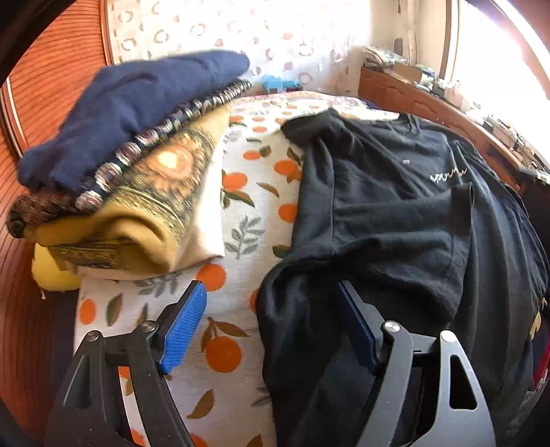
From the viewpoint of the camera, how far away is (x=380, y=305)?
4.32 inches

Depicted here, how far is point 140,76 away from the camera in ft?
0.33

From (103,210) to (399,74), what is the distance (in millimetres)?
2201

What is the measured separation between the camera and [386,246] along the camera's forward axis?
0.12 m

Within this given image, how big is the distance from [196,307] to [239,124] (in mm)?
267

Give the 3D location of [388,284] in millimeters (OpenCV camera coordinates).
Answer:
(74, 34, 115)

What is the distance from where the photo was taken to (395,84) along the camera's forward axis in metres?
1.31

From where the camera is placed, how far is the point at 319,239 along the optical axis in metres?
0.13

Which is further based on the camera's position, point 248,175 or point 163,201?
point 248,175

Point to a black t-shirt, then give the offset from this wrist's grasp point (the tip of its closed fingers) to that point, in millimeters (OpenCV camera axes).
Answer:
(395, 213), offset (104, -49, 21)

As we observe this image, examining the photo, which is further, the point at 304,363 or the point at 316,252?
the point at 316,252

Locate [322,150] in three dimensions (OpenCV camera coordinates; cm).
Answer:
(5.1, -7.9, 19.3)

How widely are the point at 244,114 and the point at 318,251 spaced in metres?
0.28

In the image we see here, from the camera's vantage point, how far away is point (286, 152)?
0.23 metres

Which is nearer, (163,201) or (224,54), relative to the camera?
(163,201)

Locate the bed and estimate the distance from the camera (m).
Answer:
(241,213), 0.166 m

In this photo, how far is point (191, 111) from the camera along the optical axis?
0.15 meters

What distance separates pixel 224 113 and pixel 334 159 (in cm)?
13.0

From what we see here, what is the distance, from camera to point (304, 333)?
0.329ft
